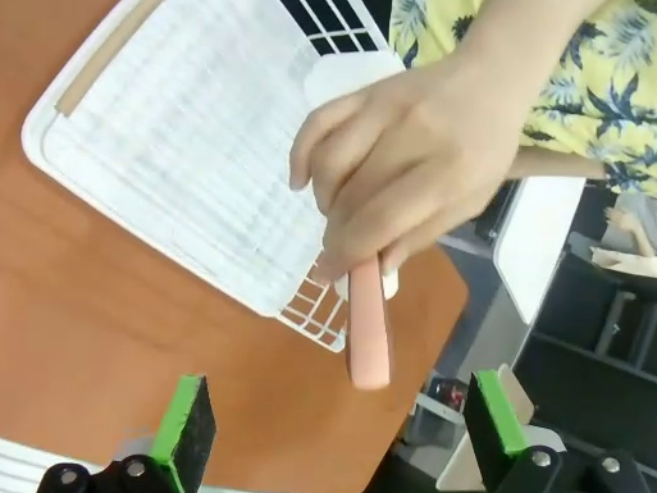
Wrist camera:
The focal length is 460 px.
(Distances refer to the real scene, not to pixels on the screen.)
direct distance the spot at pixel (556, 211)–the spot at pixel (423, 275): 32.0 inches
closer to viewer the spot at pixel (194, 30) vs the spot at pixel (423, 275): The spot at pixel (194, 30)
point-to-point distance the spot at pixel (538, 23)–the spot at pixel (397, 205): 6.6 inches
